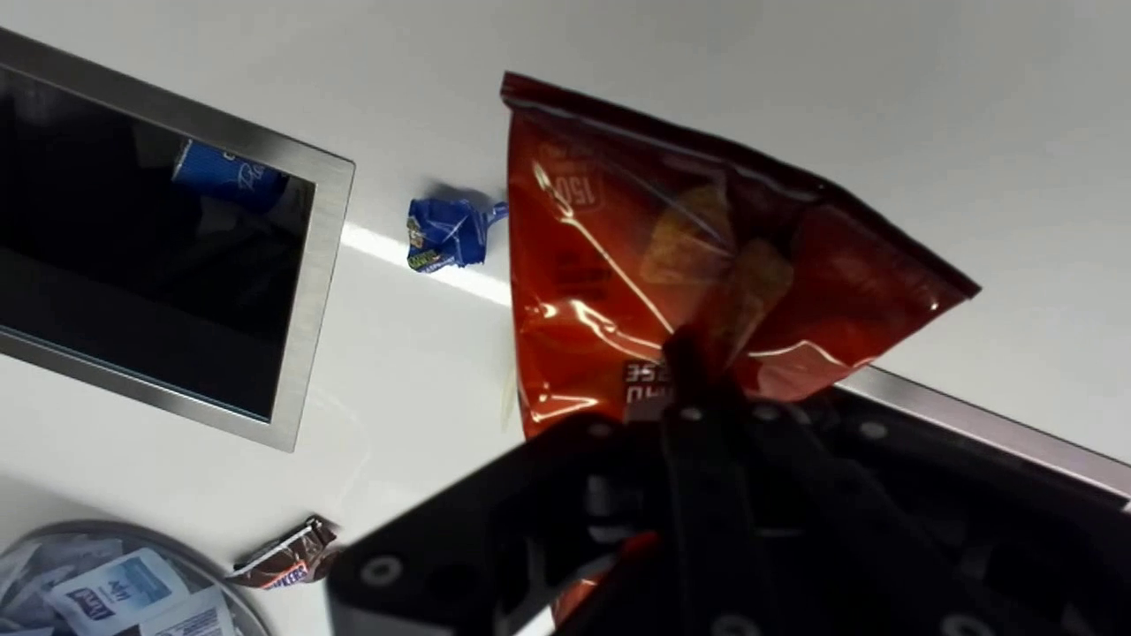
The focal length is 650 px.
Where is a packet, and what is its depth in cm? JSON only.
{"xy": [677, 232], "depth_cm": 15.7}
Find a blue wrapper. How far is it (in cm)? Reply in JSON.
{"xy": [449, 226], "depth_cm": 31.8}
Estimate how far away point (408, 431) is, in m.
0.381
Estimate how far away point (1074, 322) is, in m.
0.319
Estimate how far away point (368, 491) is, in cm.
40.3
